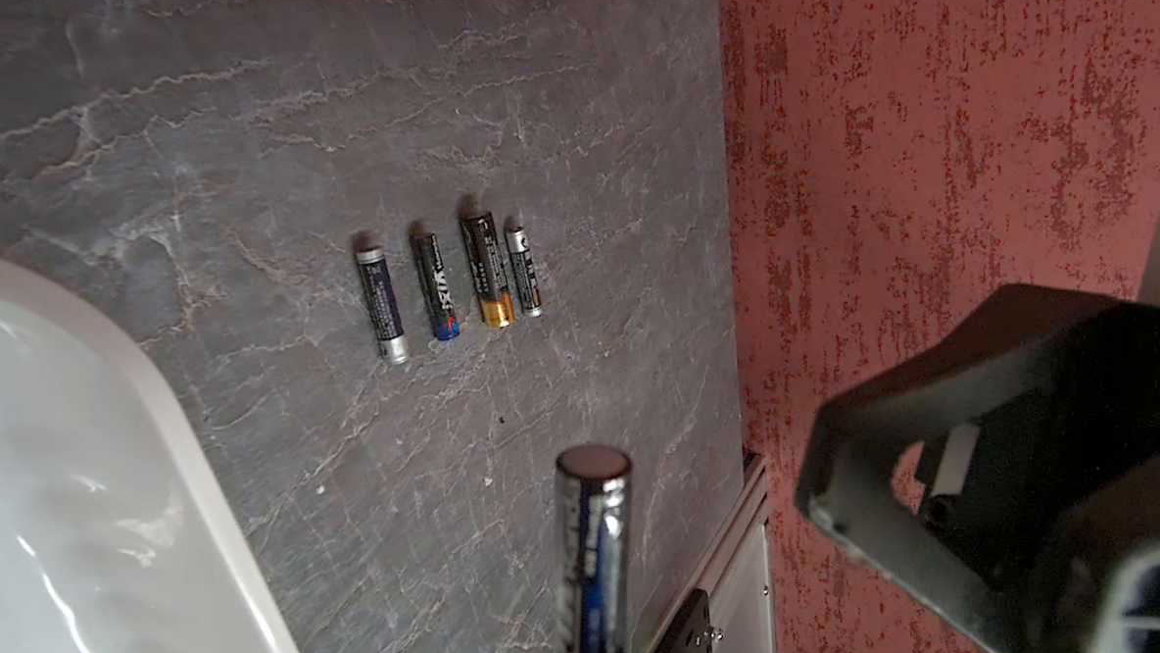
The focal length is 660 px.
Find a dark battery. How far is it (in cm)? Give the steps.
Pixel: (481, 229)
Edges: (476, 216), (499, 327)
Apparent size = sqrt((499 - 476)**2 + (327 - 216)**2) = 113 px
Physical size ~ 4.9 cm
Depth = focal length * physical size / apparent size = 660 * 4.9 / 113 = 28.6 cm
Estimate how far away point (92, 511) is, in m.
0.157
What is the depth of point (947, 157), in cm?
58.0
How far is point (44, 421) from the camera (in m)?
0.147
